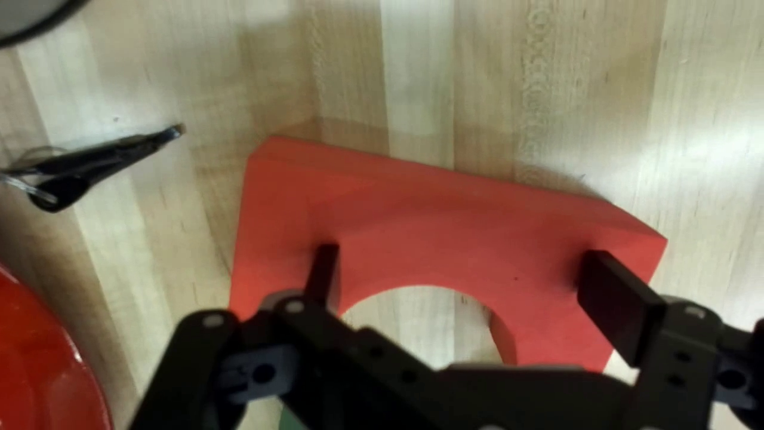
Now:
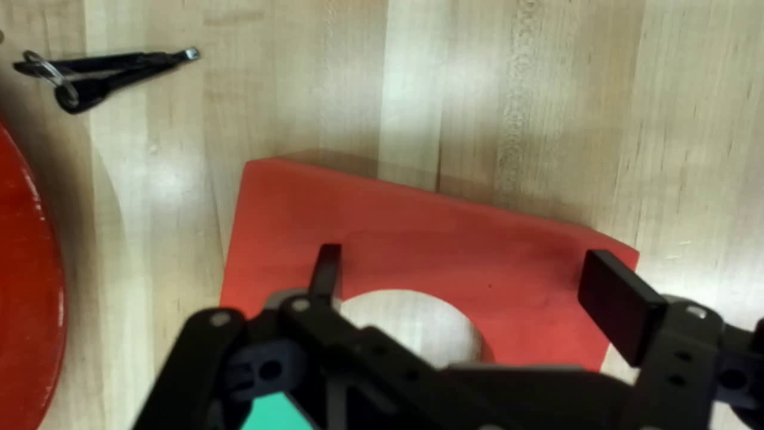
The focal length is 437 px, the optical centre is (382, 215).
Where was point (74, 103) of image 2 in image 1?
[53, 202]
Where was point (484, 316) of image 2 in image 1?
[520, 361]
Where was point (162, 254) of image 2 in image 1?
hidden
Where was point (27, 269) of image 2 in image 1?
[56, 375]
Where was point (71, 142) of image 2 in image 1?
[60, 239]
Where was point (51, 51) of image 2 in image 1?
[10, 150]
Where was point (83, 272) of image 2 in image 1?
[109, 356]
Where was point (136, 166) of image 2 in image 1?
[139, 252]
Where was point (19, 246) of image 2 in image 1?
[41, 357]
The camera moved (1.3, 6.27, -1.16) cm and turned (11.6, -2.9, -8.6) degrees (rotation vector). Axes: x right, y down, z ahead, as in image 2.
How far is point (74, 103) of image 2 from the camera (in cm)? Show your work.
Match in image 1: (53, 202)
Lens distortion: small
Without the rotation = (53, 202) rotated by (-11.6, 2.9, 8.6) degrees = (84, 243)
Parallax in y = 243 − 103 = 140 px
Pixels from centre = 243 − 215 = 28 px
Depth = (focal length × move down − pixels from centre × move ahead) ÷ parallax = (437 × 6.27 − 28 × (-1.16)) ÷ 140 = (2739.99 − (-32.48)) ÷ 140 = 2772.47 ÷ 140 = 19.8 cm
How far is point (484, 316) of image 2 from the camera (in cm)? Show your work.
Match in image 1: (520, 361)
Lens distortion: small
Without the rotation = (520, 361) rotated by (-11.6, 2.9, 8.6) degrees = (527, 496)
Parallax in y = 496 − 316 = 180 px
Pixels from centre = 496 − 215 = 281 px
Depth = (focal length × move down − pixels from centre × move ahead) ÷ parallax = (437 × 6.27 − 281 × (-1.16)) ÷ 180 = (2739.99 − (-325.96)) ÷ 180 = 3065.95 ÷ 180 = 17.0 cm
